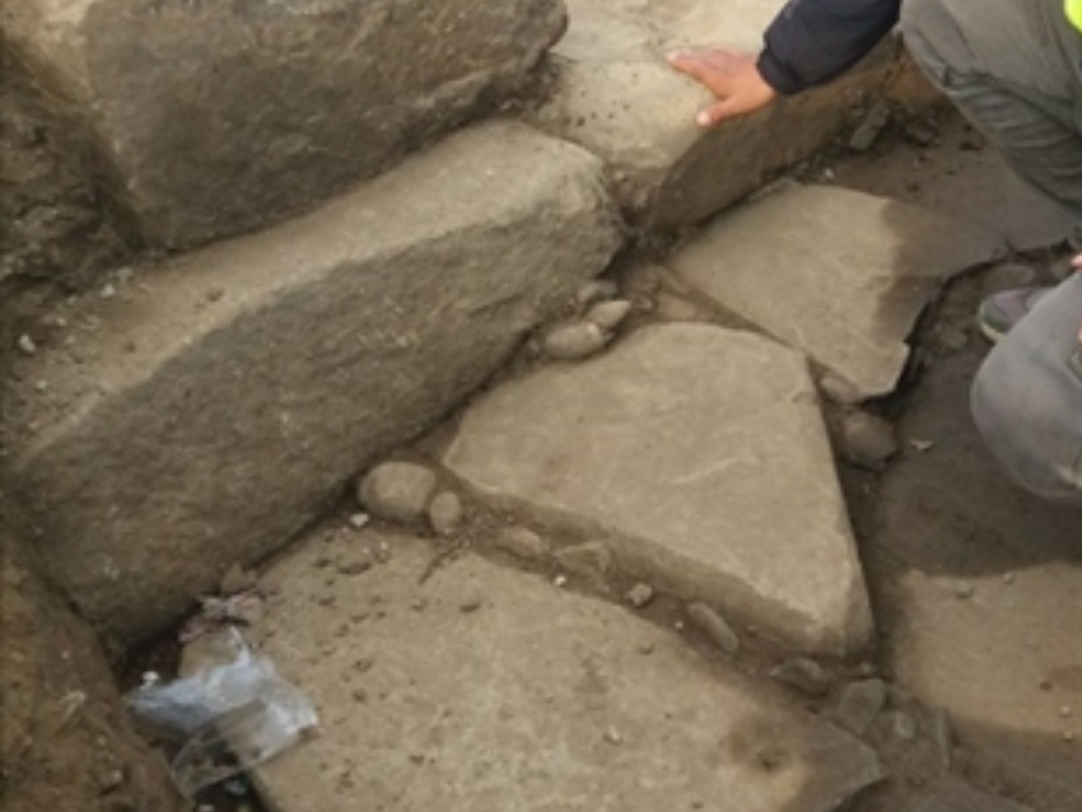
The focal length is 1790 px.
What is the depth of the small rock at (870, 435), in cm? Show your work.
Edges: (836, 439), (897, 440)
True size ≈ 8.9 cm
Size in the image = √((897 − 836)² + (440 − 439)²) = 61 px
Depth = focal length × true size ÷ size in the image = 1790 × 8.9 ÷ 61 = 261.2 cm
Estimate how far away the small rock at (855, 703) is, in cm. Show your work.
Edges: (878, 677), (846, 728)
True size ≈ 7.3 cm
Size in the image = √((878 − 846)² + (728 − 677)²) = 60 px
Depth = focal length × true size ÷ size in the image = 1790 × 7.3 ÷ 60 = 217.8 cm
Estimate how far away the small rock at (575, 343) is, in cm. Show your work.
Edges: (542, 351), (607, 333)
True size ≈ 10.0 cm
Size in the image = √((607 − 542)² + (351 − 333)²) = 67 px
Depth = focal length × true size ÷ size in the image = 1790 × 10.0 ÷ 67 = 267.2 cm
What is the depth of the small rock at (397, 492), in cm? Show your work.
Edges: (356, 488), (437, 488)
True size ≈ 11.0 cm
Size in the image = 437 − 356 = 81 px
Depth = focal length × true size ÷ size in the image = 1790 × 11.0 ÷ 81 = 243.1 cm
